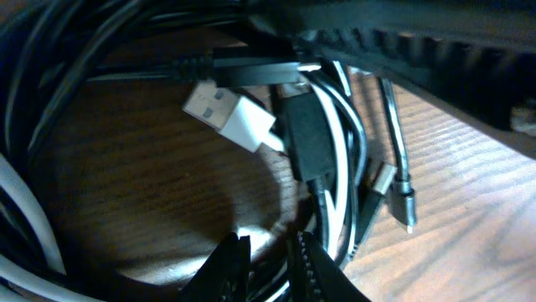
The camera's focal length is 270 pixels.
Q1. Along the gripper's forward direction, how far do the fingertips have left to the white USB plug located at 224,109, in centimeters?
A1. About 1.0cm.

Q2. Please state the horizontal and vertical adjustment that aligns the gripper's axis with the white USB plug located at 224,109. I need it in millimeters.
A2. It's 13mm to the left and 47mm up.

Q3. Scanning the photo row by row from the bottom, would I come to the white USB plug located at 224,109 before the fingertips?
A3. No.

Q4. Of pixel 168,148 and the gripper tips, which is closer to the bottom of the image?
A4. The gripper tips are closer to the bottom edge than pixel 168,148.

